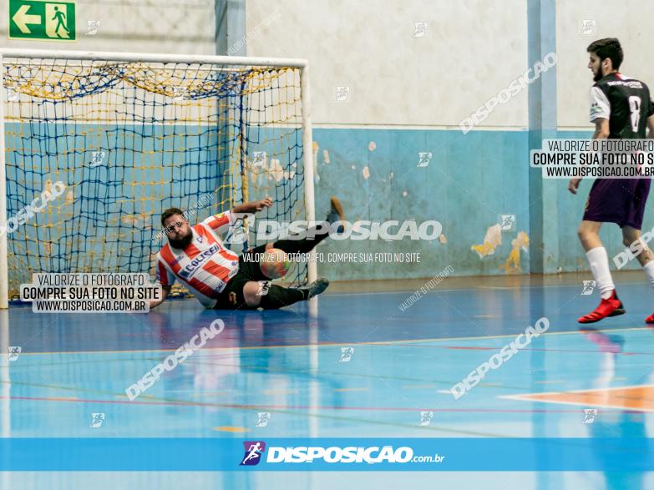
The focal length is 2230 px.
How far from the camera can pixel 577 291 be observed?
2622 centimetres

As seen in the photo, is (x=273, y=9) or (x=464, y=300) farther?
(x=273, y=9)

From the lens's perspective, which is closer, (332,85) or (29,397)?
(29,397)

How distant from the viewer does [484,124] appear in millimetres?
34485

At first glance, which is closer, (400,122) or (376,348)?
(376,348)

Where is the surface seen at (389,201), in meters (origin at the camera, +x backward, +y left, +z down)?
(-32.90, -0.92, -0.64)

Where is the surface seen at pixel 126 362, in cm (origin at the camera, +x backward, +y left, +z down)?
(-1342, 120, 71)

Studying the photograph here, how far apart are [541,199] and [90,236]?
8.87 meters

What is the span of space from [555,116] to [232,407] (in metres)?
25.7

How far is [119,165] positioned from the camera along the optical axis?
2911 centimetres

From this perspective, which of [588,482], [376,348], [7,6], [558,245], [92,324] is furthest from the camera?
[558,245]

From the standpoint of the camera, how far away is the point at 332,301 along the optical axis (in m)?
24.3

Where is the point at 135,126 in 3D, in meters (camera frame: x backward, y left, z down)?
(-29.30, 2.51, -1.55)

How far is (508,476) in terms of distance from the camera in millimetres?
6996

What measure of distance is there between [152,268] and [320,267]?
12.5ft

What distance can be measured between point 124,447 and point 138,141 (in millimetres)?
21467

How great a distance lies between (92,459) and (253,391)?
3109 mm

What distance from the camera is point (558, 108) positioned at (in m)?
35.4

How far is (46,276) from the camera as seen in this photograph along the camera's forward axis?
969 inches

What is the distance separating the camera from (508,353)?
13.7 m

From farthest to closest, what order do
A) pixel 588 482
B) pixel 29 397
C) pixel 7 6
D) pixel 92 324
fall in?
pixel 7 6, pixel 92 324, pixel 29 397, pixel 588 482

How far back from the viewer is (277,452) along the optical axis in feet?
25.5

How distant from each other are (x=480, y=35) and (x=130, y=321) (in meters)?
16.0
